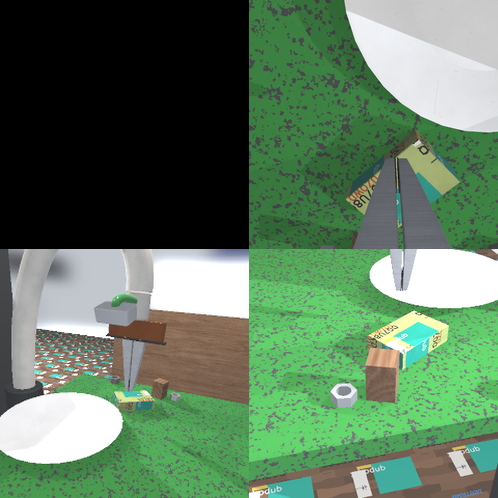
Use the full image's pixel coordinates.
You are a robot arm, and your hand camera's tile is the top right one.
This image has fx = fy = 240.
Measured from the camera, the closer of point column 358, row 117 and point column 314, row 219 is point column 358, row 117.
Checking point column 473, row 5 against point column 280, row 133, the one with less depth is point column 473, row 5.
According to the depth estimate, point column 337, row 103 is 0.225m from the camera.
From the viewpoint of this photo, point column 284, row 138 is 0.241m away.
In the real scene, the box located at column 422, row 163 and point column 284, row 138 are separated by 0.134m, point to point.
